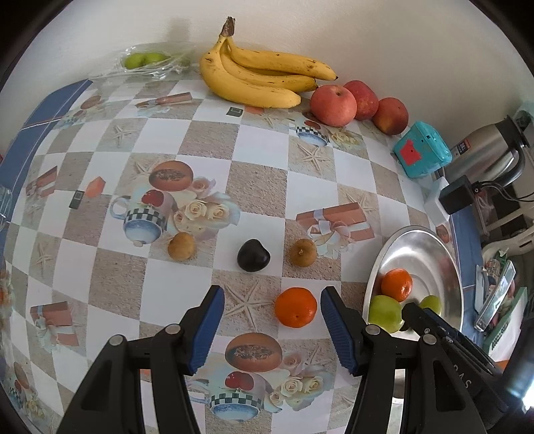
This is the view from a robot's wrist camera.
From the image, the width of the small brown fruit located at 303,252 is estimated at 0.026 m.
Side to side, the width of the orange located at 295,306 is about 0.035 m.
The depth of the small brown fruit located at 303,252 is 0.183 m.
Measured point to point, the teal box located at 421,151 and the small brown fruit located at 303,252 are 0.274 m apart.
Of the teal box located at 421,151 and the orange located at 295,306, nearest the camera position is the orange.
